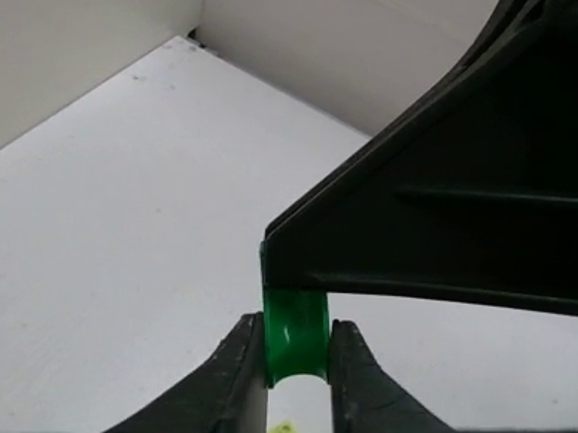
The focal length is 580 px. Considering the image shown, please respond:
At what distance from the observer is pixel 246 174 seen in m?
0.669

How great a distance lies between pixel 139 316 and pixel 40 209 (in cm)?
15.3

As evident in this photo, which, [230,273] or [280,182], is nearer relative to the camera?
[230,273]

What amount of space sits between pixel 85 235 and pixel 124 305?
88 mm

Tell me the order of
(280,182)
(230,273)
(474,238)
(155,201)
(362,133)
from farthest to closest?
(362,133) > (280,182) > (155,201) > (230,273) > (474,238)

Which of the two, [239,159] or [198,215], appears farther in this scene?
[239,159]

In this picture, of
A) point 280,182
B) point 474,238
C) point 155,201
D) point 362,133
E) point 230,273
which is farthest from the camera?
point 362,133

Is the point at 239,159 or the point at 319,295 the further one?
the point at 239,159

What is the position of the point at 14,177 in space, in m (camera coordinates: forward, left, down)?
(0.595, 0.271, -0.037)

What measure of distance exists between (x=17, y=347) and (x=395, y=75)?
538 millimetres

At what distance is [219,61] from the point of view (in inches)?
31.42

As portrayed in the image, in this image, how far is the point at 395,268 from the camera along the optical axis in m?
0.135

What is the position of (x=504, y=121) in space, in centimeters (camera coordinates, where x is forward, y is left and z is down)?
(12.8, -4.7, -2.1)

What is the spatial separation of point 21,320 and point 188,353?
0.142 meters

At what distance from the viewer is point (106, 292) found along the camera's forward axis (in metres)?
0.532

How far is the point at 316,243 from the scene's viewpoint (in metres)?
0.136

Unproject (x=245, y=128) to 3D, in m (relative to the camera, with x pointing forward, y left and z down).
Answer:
(0.720, 0.052, -0.105)

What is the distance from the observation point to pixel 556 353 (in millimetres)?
595

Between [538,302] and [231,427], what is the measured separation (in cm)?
8.0

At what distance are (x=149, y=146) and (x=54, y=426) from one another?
326 millimetres

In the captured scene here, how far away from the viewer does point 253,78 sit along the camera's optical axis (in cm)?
79.3

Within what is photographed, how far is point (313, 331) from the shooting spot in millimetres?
141

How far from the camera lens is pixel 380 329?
56.7 cm
